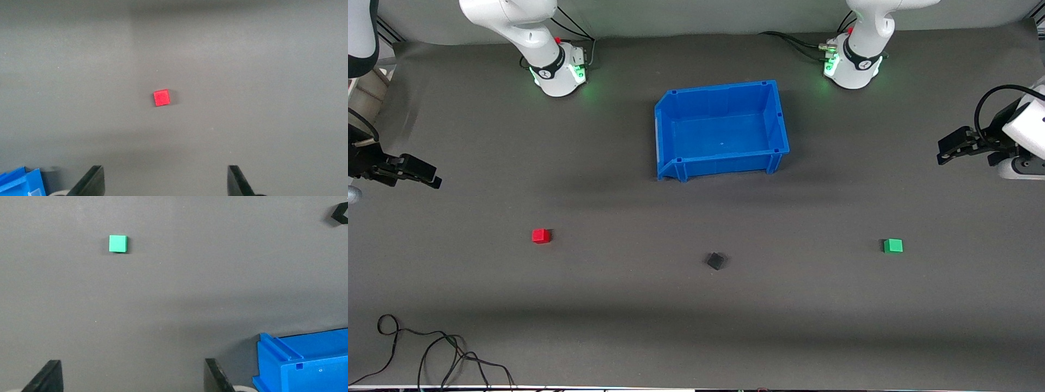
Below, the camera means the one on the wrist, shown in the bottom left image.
Q1. 7.9 cm of clearance, enough for the green cube located at (117, 243)? Return JSON.
A1. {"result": true}

Q2. Next: the green cube located at (117, 243) or the empty blue bin located at (304, 375), which is closer to the camera? Return JSON.
A2. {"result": "green cube"}

